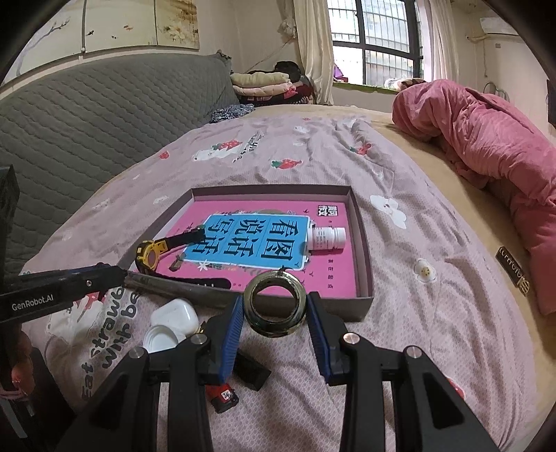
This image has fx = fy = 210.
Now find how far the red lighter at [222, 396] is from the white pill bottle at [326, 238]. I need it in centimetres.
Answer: roughly 19.8 cm
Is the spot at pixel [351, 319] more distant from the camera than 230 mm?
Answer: no
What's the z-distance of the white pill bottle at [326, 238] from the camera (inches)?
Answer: It's roughly 9.6 in from the lens.
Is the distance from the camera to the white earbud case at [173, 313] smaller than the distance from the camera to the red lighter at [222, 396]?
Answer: no
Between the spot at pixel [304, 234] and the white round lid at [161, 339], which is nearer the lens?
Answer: Should be the white round lid at [161, 339].
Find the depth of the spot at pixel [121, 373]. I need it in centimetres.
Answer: About 4.9 cm.
